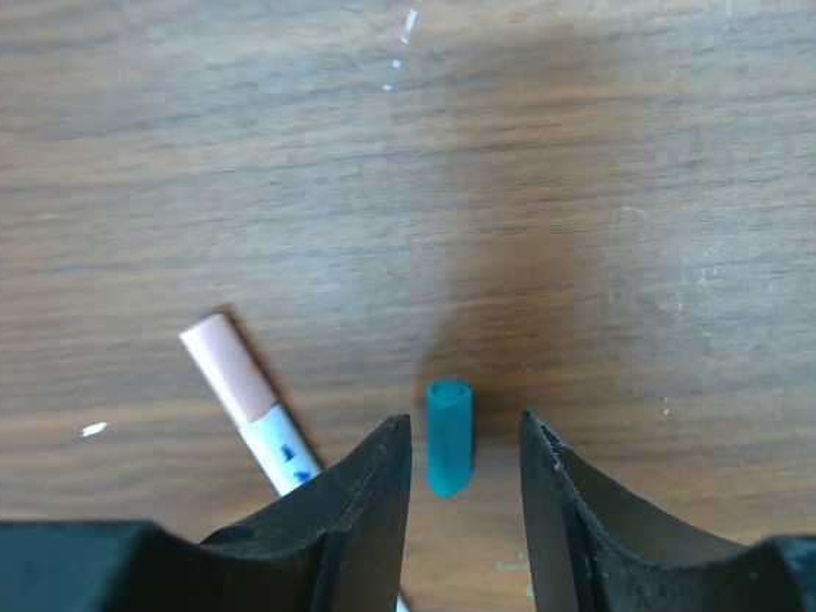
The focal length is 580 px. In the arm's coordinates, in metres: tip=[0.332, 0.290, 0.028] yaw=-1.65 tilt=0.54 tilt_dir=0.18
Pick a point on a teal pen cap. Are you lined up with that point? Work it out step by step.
Teal pen cap: pixel (448, 398)
Spot straight below the gripper: (464, 423)
Gap right in the picture ≈ -0.004 m
Gap up in the picture ≈ 0.007 m
Picture right, in the arm's axes = (cos(yaw), sin(yaw)) = (cos(-1.65), sin(-1.65)) = (-0.079, -0.997)
Picture up, in the arm's axes = (-sin(yaw), cos(yaw)) = (0.997, -0.079)
Move = gap right × picture right + gap up × picture up = -0.004 × (-0.079, -0.997) + 0.007 × (0.997, -0.079) = (0.007, 0.003) m
New position = tip + move = (0.332, 0.290) + (0.007, 0.003) = (0.339, 0.293) m
Distance to move = √(0.007² + 0.003²) = 0.008 m
Lined up (within 0.02 m)? 0.008 < 0.02, so yes
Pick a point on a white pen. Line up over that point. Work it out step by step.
White pen: pixel (212, 342)
Spot straight below the gripper: (464, 423)
Gap right in the picture ≈ -0.067 m
Gap up in the picture ≈ 0.020 m
Picture right, in the arm's axes = (cos(yaw), sin(yaw)) = (cos(-1.65), sin(-1.65)) = (-0.079, -0.997)
Picture up, in the arm's axes = (-sin(yaw), cos(yaw)) = (0.997, -0.079)
Move = gap right × picture right + gap up × picture up = -0.067 × (-0.079, -0.997) + 0.020 × (0.997, -0.079) = (0.025, 0.065) m
New position = tip + move = (0.332, 0.290) + (0.025, 0.065) = (0.357, 0.355) m
Distance to move = √(0.025² + 0.065²) = 0.070 m
Lined up already (within 0.02 m)? 0.070 ≥ 0.02, so no
